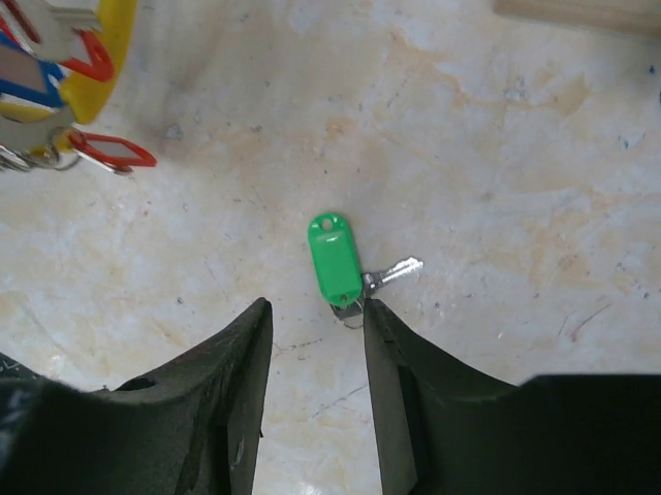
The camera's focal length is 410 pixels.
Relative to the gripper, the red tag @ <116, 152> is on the left.
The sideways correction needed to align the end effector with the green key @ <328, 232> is 0.3 centimeters right.
